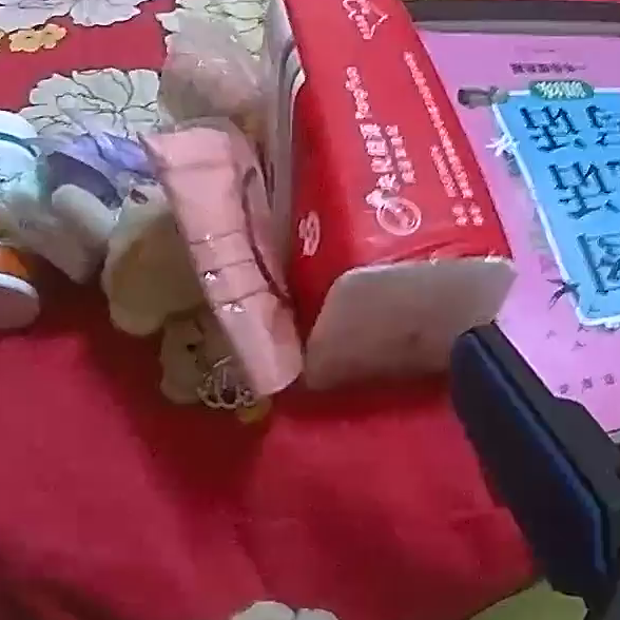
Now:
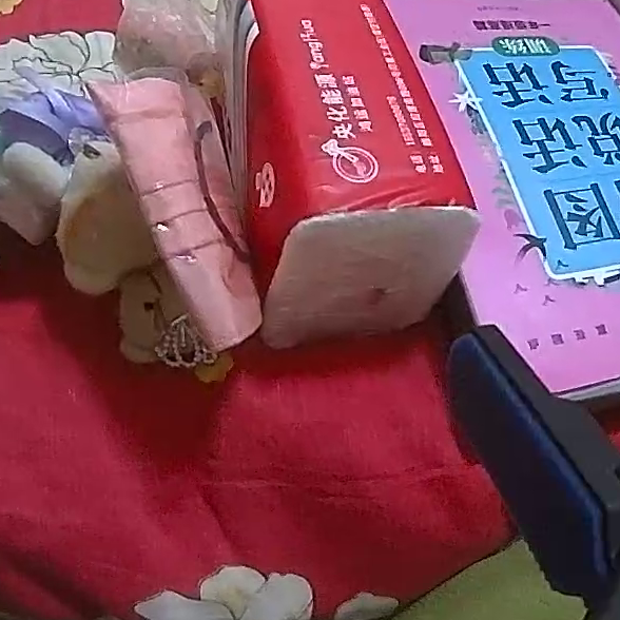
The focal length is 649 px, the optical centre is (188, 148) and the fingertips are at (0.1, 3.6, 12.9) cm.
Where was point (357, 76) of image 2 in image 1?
[401, 126]
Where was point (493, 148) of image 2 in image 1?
[529, 193]
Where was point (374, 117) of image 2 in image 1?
[417, 168]
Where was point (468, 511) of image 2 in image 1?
[494, 551]
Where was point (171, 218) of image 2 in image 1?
[219, 268]
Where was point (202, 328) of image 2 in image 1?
[245, 373]
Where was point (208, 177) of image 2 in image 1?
[254, 227]
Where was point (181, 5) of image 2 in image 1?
[225, 47]
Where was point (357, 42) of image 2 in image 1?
[401, 91]
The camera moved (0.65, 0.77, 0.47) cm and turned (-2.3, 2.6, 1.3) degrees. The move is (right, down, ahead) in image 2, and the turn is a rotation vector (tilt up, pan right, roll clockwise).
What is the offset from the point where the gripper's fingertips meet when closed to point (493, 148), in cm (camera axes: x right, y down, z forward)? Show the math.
Match in image 1: (529, 193)
Lens distortion: too large to triangulate
Estimated depth ≈ 32.3 cm
Right of the camera ≈ 16.5 cm
Down from the camera ≈ 0.0 cm
From the fingertips = (right, down, depth) - fingertips = (16.5, 0.0, 32.3) - (0.1, 3.6, 12.9) = (16.4, -3.6, 19.4) cm
Would closing now pinch that exact spot? no
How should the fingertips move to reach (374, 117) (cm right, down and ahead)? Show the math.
Match in image 1: (417, 168)
Lens distortion: too large to triangulate
Estimated depth ≈ 23.2 cm
Right of the camera ≈ 6.9 cm
Down from the camera ≈ -1.1 cm
From the fingertips = (right, down, depth) - fingertips = (6.9, -1.1, 23.2) - (0.1, 3.6, 12.9) = (6.8, -4.7, 10.3) cm
Would closing now pinch that exact spot? no
